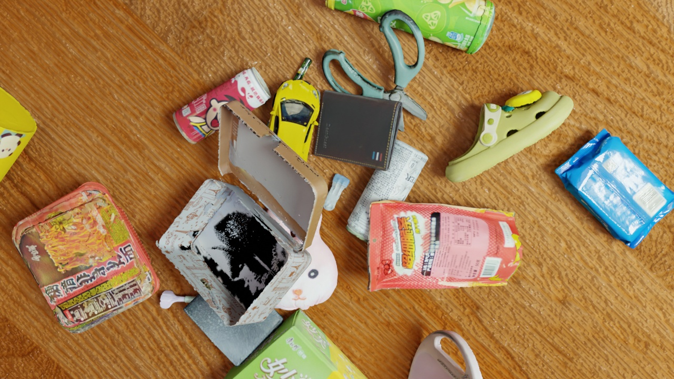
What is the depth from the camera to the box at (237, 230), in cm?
64.0
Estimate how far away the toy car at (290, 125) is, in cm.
68.5
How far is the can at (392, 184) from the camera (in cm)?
68.8
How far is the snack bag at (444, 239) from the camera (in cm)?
66.7
